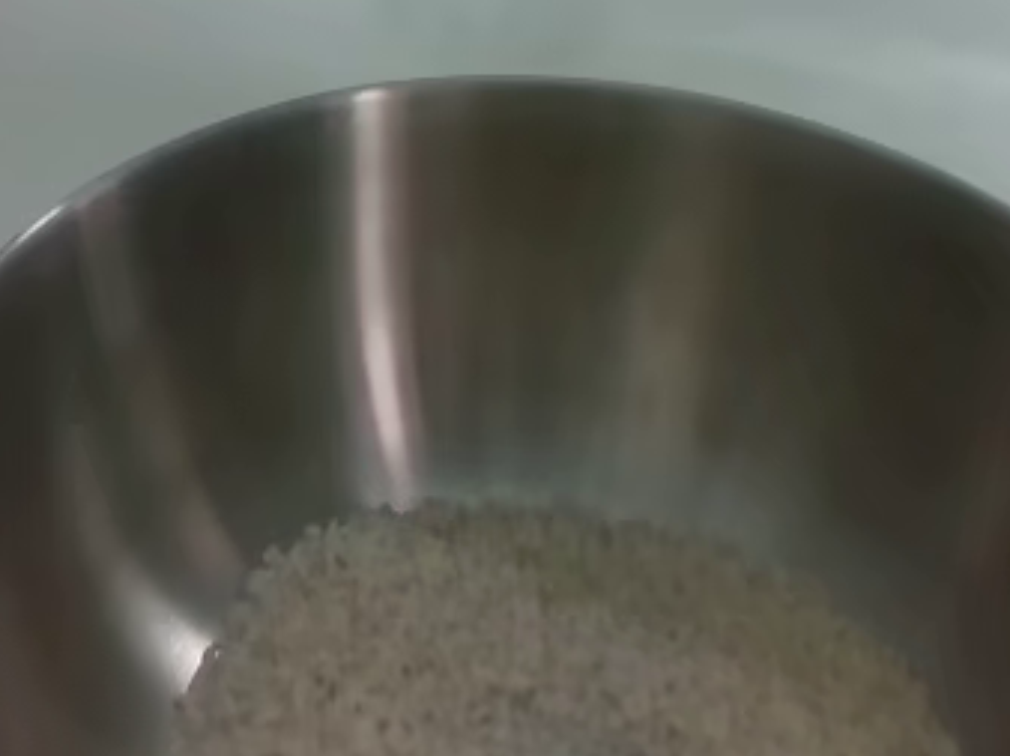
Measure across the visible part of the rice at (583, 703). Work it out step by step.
Physical size ≈ 14.2 cm
Opposite edges: (183, 703), (927, 703)
Size in pixels = 927 - 183 = 744 px
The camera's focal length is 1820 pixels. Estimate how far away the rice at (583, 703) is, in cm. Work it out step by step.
Distance = focal length · physical size / size in pixels = 1820 · 14.2 / 744 = 34.7 cm
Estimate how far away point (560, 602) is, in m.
0.375
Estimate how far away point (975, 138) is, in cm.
51.4
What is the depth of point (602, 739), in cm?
34.8
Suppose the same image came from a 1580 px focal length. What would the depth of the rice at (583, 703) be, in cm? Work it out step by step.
Distance = focal length · physical size / size in pixels = 1580 · 14.2 / 744 = 30.2 cm
